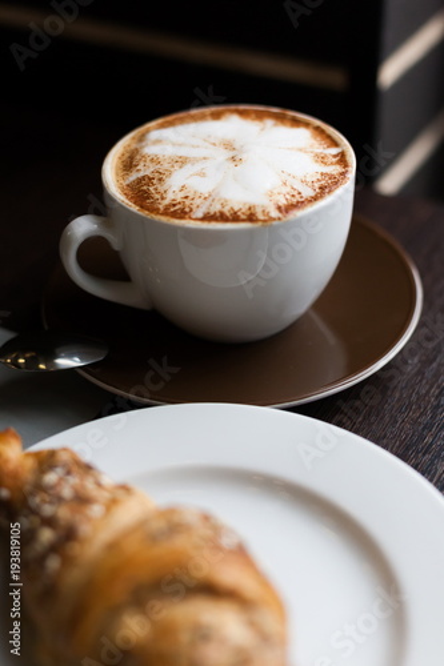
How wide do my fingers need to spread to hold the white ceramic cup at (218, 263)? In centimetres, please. Approx. 9.5 cm
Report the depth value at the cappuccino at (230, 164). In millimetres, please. Approx. 528 mm
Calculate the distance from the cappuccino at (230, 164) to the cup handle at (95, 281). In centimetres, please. Approx. 7.7 cm
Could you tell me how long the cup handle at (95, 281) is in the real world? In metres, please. Approx. 0.043 m
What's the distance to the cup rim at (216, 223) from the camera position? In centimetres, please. Approx. 50.1 cm
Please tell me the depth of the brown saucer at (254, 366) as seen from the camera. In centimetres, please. Approx. 53.2 cm
